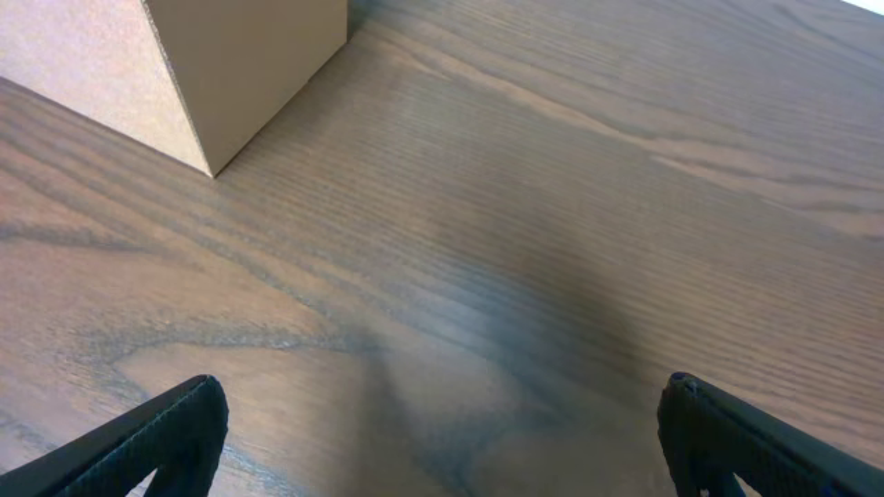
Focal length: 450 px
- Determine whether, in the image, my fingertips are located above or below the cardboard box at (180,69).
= below
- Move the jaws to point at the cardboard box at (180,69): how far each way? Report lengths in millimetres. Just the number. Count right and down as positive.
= (-101, -62)
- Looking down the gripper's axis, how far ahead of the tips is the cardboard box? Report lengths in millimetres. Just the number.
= 113
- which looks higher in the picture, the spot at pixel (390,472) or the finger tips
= the finger tips
